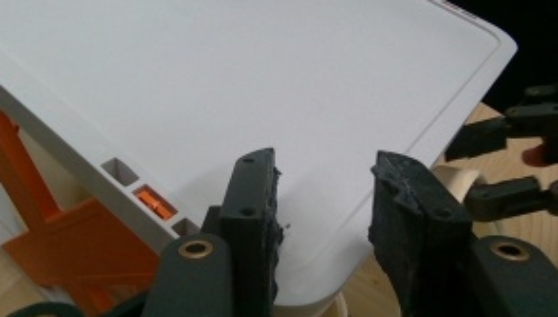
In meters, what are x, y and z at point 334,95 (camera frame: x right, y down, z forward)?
(0.022, -0.024, 0.160)

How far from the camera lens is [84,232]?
0.142 m

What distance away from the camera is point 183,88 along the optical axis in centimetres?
14.2

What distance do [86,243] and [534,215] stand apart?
1.371 ft

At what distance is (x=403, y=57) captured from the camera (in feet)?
0.648

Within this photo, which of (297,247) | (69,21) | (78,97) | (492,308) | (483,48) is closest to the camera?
(492,308)

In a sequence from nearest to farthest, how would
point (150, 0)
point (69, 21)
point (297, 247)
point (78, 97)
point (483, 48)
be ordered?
point (297, 247)
point (78, 97)
point (69, 21)
point (150, 0)
point (483, 48)

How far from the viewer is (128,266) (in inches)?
5.31

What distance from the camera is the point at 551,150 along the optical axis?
27.2 cm

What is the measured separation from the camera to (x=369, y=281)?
0.268m

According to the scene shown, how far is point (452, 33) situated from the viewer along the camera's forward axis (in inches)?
9.19

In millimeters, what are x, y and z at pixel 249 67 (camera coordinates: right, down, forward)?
(-11, -35, 161)

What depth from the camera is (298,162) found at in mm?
128

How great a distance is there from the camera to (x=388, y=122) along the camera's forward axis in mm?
156

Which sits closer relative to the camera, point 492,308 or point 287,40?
point 492,308

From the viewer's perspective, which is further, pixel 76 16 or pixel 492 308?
pixel 76 16

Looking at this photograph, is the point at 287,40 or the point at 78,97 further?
the point at 287,40

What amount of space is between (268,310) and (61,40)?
12.1 cm

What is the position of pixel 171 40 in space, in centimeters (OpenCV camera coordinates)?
(-4.1, -4.5, 16.0)

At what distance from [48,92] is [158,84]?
3.3 centimetres

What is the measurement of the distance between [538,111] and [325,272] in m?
0.229

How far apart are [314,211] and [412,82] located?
9.5 cm

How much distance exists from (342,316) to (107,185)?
0.148 meters
